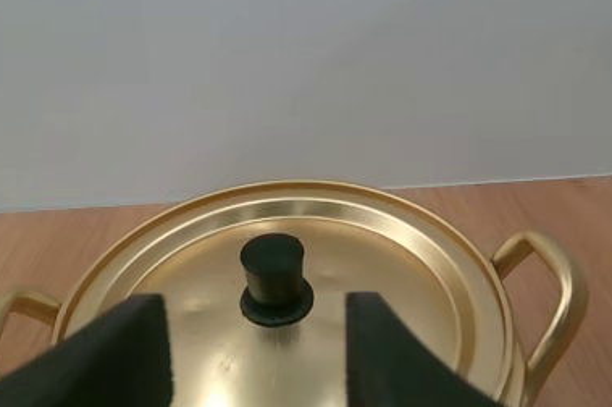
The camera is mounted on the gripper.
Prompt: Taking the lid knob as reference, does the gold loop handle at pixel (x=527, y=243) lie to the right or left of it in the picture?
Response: Right

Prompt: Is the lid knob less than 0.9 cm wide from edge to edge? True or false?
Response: False

